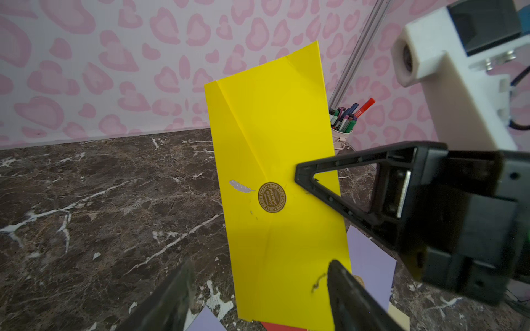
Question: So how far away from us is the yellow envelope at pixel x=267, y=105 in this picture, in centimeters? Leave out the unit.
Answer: 14.7

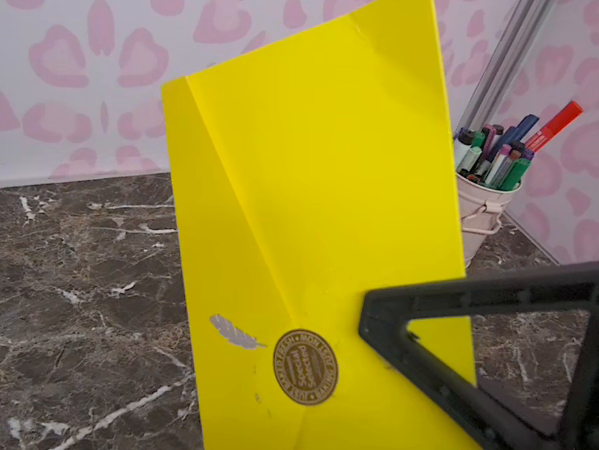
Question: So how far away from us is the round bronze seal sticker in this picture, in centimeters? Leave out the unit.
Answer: 15.5

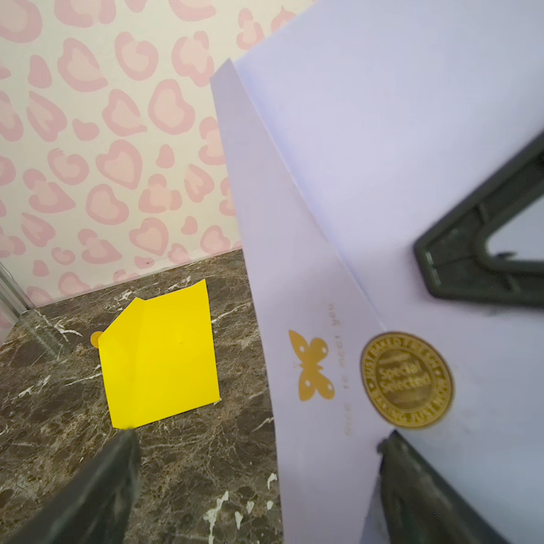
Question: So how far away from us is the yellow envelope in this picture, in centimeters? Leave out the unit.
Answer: 42.8

